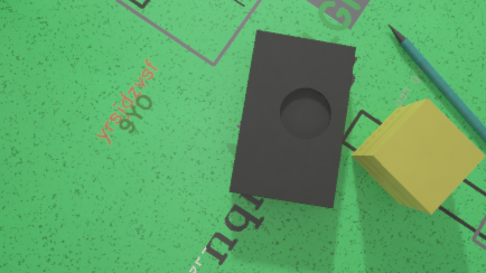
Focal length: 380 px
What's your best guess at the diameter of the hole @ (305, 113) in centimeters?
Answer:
3.3 centimeters.
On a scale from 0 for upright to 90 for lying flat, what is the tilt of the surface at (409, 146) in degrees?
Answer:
90 degrees.
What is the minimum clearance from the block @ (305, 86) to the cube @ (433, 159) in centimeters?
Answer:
1.4 centimeters.
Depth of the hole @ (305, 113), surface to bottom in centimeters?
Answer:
0.4 centimeters.
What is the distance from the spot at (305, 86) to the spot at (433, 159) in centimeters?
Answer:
8.9 centimeters.
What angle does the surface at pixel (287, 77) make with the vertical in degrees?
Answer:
90 degrees.
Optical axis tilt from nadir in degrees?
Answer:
3 degrees.
